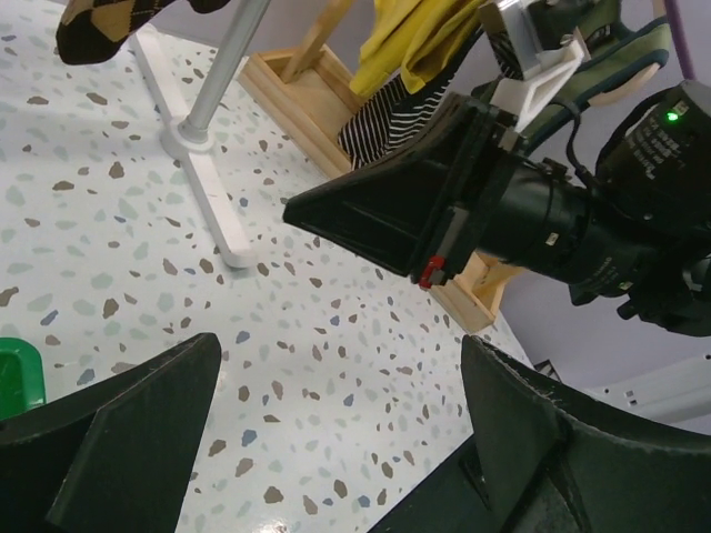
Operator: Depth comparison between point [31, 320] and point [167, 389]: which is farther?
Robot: point [31, 320]
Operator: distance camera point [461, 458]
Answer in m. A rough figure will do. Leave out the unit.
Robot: 0.57
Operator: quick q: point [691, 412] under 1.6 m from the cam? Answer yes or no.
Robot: Yes
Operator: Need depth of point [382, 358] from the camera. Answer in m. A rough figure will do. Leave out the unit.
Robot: 0.58
